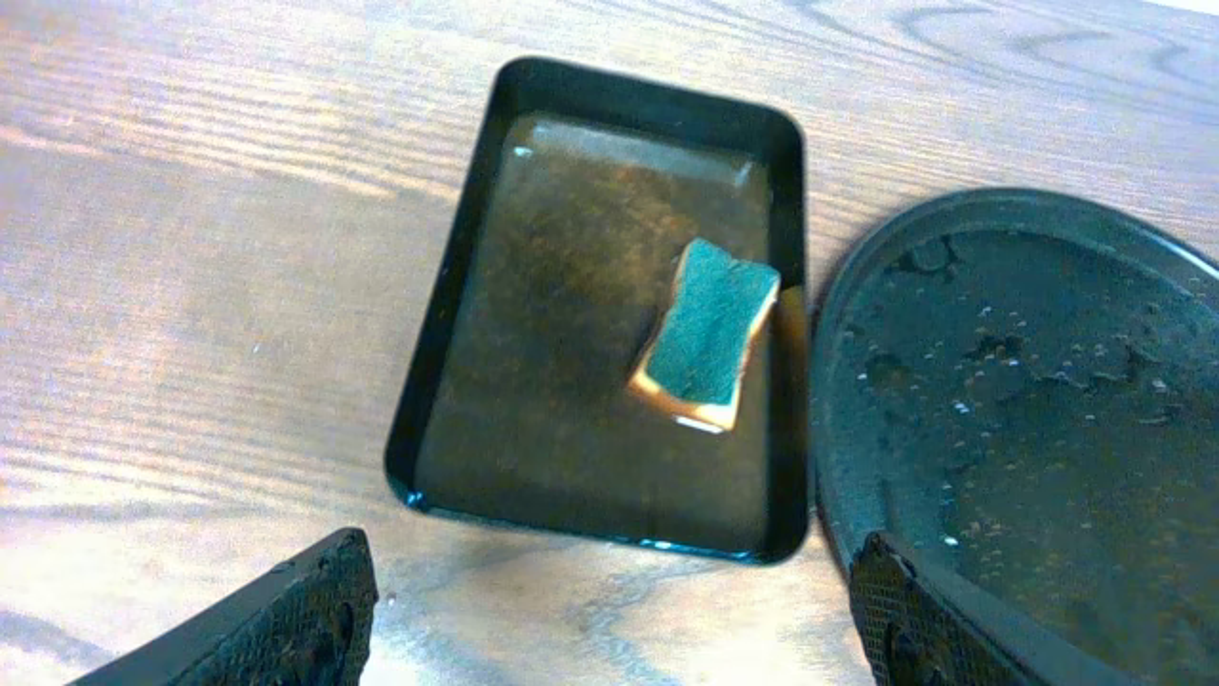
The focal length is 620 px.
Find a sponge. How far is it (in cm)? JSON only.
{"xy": [688, 374], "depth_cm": 30.5}
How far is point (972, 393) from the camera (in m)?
0.354
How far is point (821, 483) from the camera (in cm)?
31.0
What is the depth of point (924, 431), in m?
0.339
